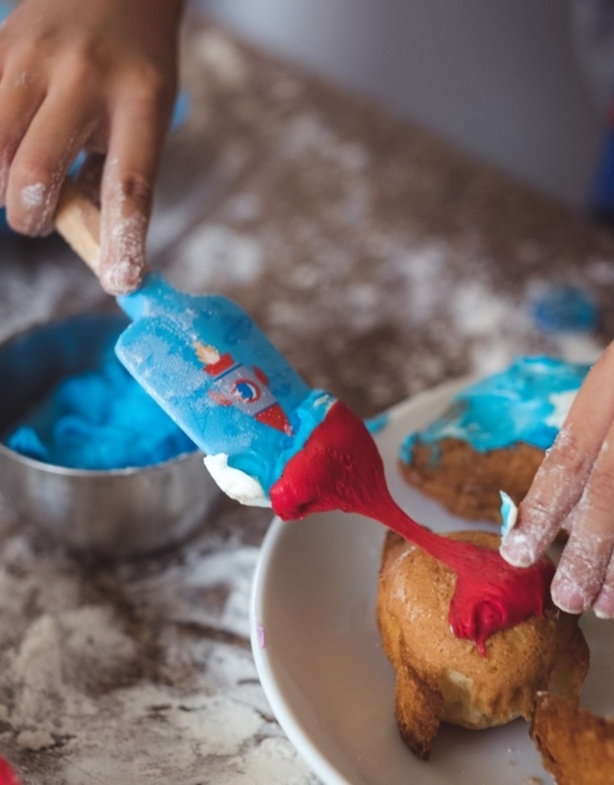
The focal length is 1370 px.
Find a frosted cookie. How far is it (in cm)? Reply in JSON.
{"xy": [458, 660], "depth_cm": 39.6}
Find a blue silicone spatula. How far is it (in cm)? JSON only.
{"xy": [208, 369], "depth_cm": 41.6}
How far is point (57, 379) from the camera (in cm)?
52.0
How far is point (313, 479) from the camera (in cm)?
40.3
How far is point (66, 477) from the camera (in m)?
0.45
